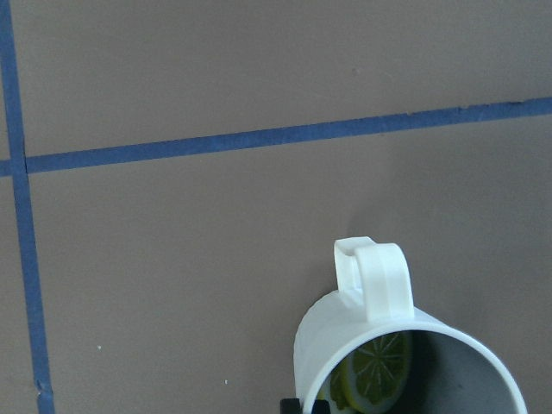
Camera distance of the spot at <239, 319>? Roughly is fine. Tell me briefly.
Close to 0.24 m.
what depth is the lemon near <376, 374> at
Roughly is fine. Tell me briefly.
Approximately 0.22 m.
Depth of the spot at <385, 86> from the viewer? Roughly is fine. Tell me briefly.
The camera is 0.24 m from the spot at <385, 86>.
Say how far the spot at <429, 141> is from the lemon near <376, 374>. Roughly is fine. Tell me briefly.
Best guess: 0.14 m.
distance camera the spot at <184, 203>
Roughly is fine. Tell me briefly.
Somewhere near 0.24 m.
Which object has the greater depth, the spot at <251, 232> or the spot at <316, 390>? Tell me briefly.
That would be the spot at <251, 232>.
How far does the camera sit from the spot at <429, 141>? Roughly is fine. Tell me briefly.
About 0.24 m.
